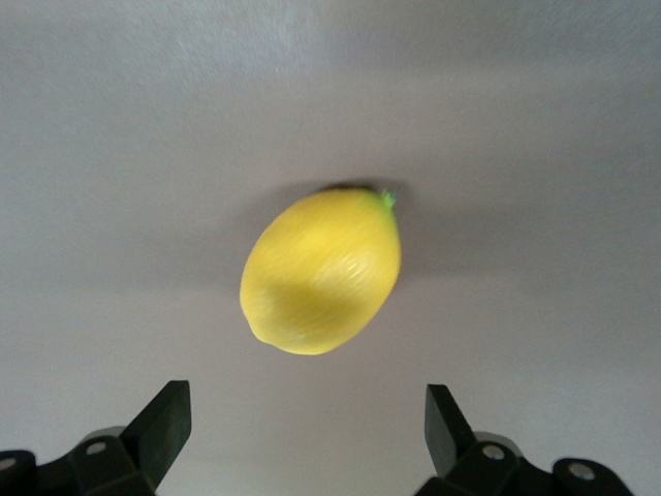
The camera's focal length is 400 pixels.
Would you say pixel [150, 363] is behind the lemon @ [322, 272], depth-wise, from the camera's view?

Yes

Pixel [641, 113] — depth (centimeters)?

16.3

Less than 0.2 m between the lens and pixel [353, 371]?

No

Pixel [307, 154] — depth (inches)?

7.3

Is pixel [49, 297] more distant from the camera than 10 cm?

Yes

